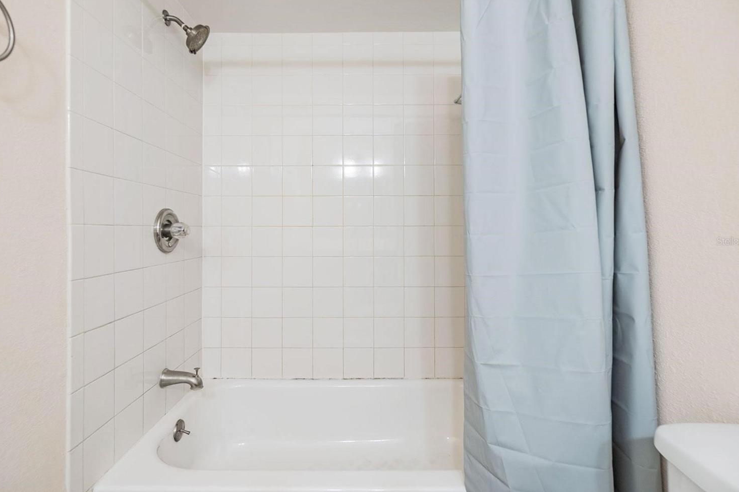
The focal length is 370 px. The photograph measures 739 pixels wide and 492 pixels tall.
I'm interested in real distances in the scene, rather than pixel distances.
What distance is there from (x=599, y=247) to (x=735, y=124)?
278mm

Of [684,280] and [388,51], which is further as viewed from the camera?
[388,51]

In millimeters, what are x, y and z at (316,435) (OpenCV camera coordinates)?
(-238, 842, 1661)

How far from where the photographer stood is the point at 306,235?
1.70 meters

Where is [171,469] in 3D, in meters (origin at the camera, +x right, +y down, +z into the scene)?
(-0.54, 0.61, 1.01)

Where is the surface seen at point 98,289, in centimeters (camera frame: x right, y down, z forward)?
(-74, 12, 99)

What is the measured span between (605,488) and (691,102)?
0.75 metres

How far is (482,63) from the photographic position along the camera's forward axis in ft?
2.71

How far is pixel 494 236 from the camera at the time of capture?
2.65 feet

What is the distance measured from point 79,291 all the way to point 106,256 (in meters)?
0.13

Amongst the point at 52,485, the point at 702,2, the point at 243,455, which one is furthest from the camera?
the point at 243,455

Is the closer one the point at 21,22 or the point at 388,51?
the point at 21,22

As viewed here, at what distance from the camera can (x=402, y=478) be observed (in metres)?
0.98

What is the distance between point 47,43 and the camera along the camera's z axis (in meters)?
0.83

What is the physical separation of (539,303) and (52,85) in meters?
1.21

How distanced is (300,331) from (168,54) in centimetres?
125

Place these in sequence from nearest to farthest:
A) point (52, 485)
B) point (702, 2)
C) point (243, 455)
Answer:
point (702, 2) < point (52, 485) < point (243, 455)

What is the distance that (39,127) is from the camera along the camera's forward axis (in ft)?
2.65

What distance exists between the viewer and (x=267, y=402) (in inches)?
65.2

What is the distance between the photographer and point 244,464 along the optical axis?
1.54 metres

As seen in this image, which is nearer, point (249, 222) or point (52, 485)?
point (52, 485)

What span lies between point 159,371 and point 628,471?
137 centimetres

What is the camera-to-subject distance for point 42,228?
821 millimetres
